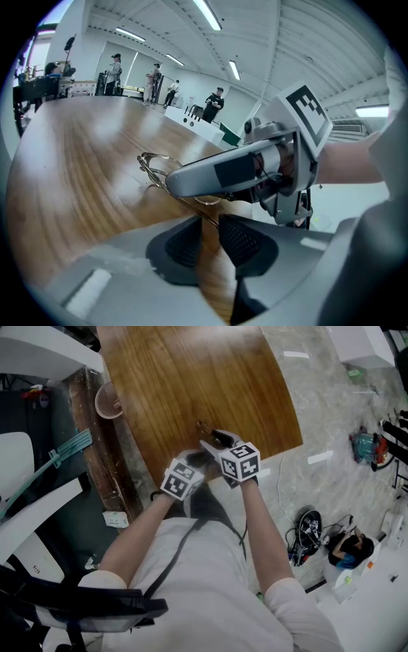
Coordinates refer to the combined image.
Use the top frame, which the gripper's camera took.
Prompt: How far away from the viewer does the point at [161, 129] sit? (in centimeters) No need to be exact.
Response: Approx. 32 centimeters.

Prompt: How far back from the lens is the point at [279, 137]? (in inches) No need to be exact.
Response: Approx. 4 inches.

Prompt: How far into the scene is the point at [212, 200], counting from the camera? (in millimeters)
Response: Approx. 169 millimeters.

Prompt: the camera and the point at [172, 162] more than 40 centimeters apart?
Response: No.

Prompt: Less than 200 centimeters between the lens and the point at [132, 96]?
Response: No.

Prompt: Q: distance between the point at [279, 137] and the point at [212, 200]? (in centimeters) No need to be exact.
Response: Approx. 14 centimeters.

